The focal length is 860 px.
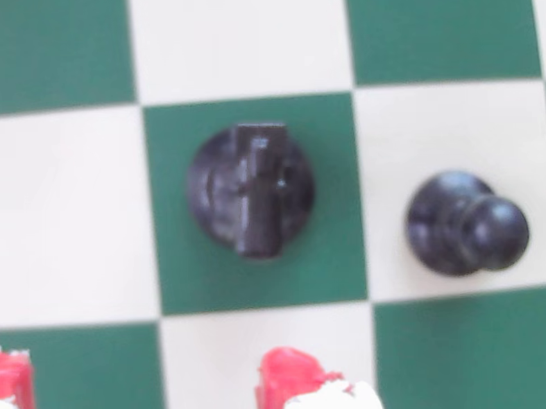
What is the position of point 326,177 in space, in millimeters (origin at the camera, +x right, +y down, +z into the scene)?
(9, -5, 148)

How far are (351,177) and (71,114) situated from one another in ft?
0.16

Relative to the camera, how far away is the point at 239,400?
149mm

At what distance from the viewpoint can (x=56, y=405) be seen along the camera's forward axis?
0.15 metres

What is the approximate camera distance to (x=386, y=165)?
14.9cm

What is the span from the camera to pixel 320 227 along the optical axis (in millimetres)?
148

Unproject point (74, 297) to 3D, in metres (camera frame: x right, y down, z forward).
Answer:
(-0.034, 0.016, 0.146)

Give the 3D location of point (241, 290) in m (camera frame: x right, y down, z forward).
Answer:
(-0.005, 0.015, 0.148)

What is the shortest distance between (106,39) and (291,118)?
0.114 feet

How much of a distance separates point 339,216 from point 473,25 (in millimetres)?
43

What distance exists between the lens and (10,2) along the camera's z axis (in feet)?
0.47

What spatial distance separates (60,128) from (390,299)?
2.56 inches

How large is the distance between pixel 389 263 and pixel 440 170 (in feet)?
0.06

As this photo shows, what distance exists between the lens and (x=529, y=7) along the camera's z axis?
0.15 meters

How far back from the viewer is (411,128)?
5.85 inches

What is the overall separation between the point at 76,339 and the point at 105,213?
23 mm

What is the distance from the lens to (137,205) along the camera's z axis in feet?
0.48

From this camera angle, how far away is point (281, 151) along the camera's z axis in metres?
0.14
